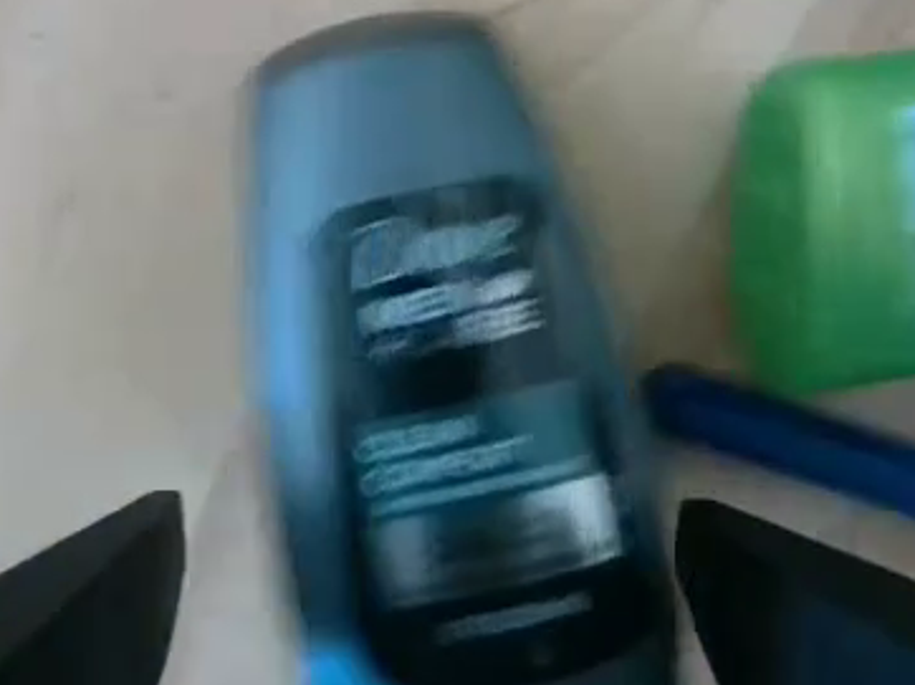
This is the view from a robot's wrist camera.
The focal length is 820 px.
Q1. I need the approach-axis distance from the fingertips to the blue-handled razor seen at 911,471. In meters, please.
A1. 0.051 m.

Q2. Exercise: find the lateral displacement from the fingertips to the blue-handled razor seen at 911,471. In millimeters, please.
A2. Right by 101 mm.

